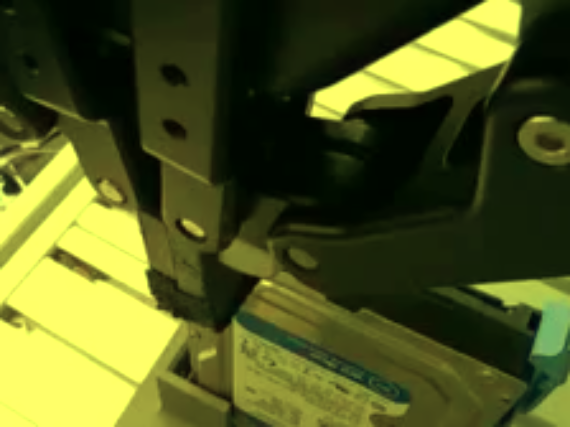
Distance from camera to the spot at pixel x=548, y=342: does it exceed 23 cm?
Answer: Nope
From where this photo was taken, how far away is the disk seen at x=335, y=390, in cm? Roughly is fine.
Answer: 23 cm
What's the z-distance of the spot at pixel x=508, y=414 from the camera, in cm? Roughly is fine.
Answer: 20 cm
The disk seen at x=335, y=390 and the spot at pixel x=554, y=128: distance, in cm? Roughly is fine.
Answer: 18 cm
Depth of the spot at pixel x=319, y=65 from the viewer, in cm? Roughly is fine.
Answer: 8 cm
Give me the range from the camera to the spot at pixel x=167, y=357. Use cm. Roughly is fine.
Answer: 33 cm
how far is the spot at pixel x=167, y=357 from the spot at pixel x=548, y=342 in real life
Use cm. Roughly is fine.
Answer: 20 cm
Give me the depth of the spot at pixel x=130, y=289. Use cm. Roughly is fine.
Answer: 37 cm
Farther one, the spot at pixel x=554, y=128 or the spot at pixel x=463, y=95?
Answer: The spot at pixel x=463, y=95
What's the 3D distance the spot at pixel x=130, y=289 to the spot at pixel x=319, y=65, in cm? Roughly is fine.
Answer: 30 cm
